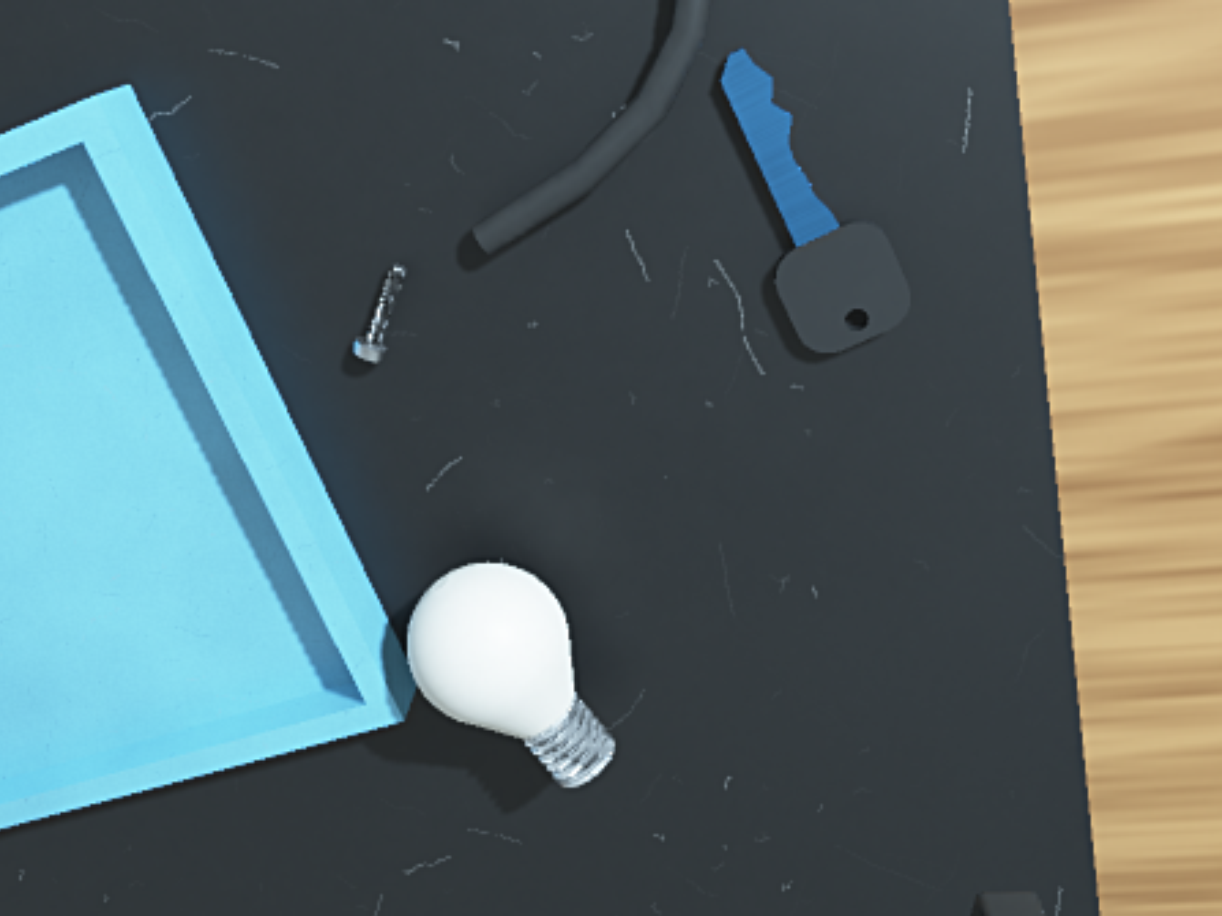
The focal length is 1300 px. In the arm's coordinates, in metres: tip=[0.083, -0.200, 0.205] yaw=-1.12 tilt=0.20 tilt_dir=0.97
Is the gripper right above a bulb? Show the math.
Bulb: pixel (507, 665)
Where the gripper would land: (574, 463)
Error right in the image ≈ -0.010 m
Error up in the image ≈ -0.027 m
Image right, in the arm's axes = (cos(yaw), sin(yaw)) = (cos(-1.12), sin(-1.12)) = (0.436, -0.900)
Image up, in the arm's axes = (-sin(yaw), cos(yaw)) = (0.900, 0.436)
Move = error right × image right + error up × image up = -0.010 × (0.436, -0.900) + (-0.027) × (0.900, 0.436) = (-0.029, -0.003) m
Target = tip + move = (0.083, -0.200) + (-0.029, -0.003) = (0.054, -0.203) m
Length of the move = √((-0.029)² + (-0.003)²) = 0.029 m
Lined up (within 0.02 m)? 0.029 ≥ 0.02, so no
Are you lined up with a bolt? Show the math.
Bolt: pixel (378, 324)
Where the gripper would land: (574, 463)
Error right in the image ≈ -0.035 m
Error up in the image ≈ 0.027 m
Image right, in the arm's axes = (cos(yaw), sin(yaw)) = (cos(-1.12), sin(-1.12)) = (0.436, -0.900)
Image up, in the arm's axes = (-sin(yaw), cos(yaw)) = (0.900, 0.436)
Move = error right × image right + error up × image up = -0.035 × (0.436, -0.900) + 0.027 × (0.900, 0.436) = (0.009, 0.043) m
Target = tip + move = (0.083, -0.200) + (0.009, 0.043) = (0.092, -0.157) m
Length of the move = √(0.009² + 0.043²) = 0.044 m
Lined up (within 0.02 m)? 0.044 ≥ 0.02, so no
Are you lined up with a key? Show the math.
Key: pixel (824, 244)
Where the gripper would land: (574, 463)
Error right in the image ≈ 0.042 m
Error up in the image ≈ 0.043 m
Image right, in the arm's axes = (cos(yaw), sin(yaw)) = (cos(-1.12), sin(-1.12)) = (0.436, -0.900)
Image up, in the arm's axes = (-sin(yaw), cos(yaw)) = (0.900, 0.436)
Move = error right × image right + error up × image up = 0.042 × (0.436, -0.900) + 0.043 × (0.900, 0.436) = (0.057, -0.019) m
Target = tip + move = (0.083, -0.200) + (0.057, -0.019) = (0.140, -0.219) m
Length of the move = √(0.057² + (-0.019)²) = 0.060 m
Lined up (within 0.02 m)? 0.060 ≥ 0.02, so no
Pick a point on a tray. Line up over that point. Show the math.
Tray: pixel (28, 482)
Where the gripper would land: (574, 463)
Error right in the image ≈ -0.107 m
Error up in the image ≈ -0.007 m
Image right, in the arm's axes = (cos(yaw), sin(yaw)) = (cos(-1.12), sin(-1.12)) = (0.436, -0.900)
Image up, in the arm's axes = (-sin(yaw), cos(yaw)) = (0.900, 0.436)
Move = error right × image right + error up × image up = -0.107 × (0.436, -0.900) + (-0.007) × (0.900, 0.436) = (-0.053, 0.093) m
Target = tip + move = (0.083, -0.200) + (-0.053, 0.093) = (0.030, -0.107) m
Length of the move = √((-0.053)² + 0.093²) = 0.107 m
Lined up before the move (within 0.02 m)? 0.107 ≥ 0.02, so no
